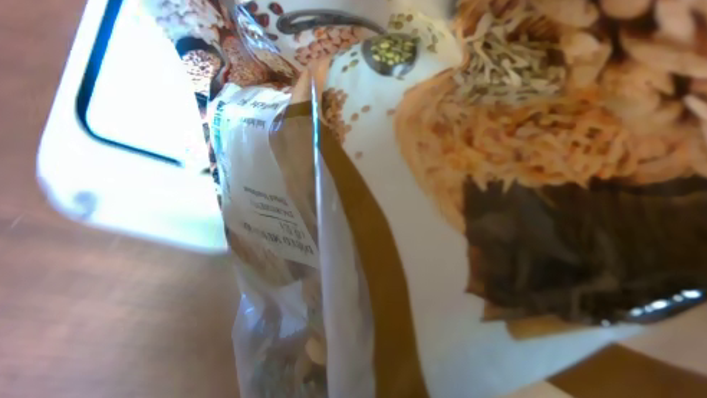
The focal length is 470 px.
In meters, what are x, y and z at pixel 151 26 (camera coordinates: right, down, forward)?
(-0.089, -0.076, 0.213)

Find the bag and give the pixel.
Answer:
(551, 163)

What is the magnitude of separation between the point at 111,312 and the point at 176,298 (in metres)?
0.031

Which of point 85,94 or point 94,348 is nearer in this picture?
point 85,94

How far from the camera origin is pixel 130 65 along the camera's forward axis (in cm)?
21.1

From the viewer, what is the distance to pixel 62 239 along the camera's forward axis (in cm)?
25.3

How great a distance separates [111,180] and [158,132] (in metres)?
0.029

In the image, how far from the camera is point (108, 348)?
0.799 ft

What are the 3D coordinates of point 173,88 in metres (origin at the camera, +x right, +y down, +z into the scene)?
(-0.080, -0.050, 0.215)

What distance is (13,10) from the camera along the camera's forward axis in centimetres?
28.2

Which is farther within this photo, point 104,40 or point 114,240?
point 114,240

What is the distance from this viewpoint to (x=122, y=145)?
21.1 cm

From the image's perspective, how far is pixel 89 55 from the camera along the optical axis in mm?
208

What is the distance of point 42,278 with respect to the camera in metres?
0.245

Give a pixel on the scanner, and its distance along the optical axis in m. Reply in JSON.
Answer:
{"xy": [134, 105], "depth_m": 0.212}

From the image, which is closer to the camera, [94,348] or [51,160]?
[51,160]

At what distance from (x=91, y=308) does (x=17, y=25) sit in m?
0.169

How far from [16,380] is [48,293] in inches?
1.61

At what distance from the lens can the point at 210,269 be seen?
0.268 meters
